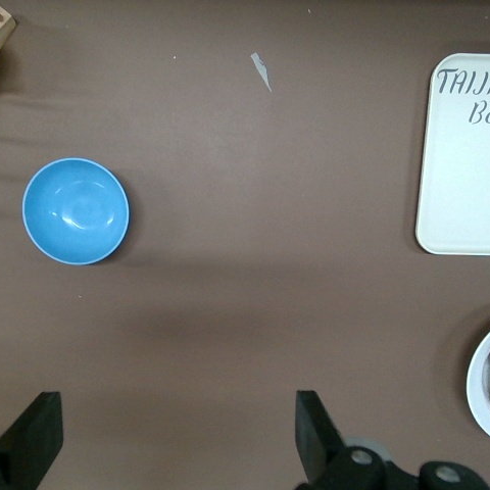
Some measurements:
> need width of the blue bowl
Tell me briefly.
13.4 cm wide.
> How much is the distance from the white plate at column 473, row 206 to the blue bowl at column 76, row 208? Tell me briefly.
That's roughly 54.6 cm.
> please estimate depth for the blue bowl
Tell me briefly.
Around 53.5 cm.
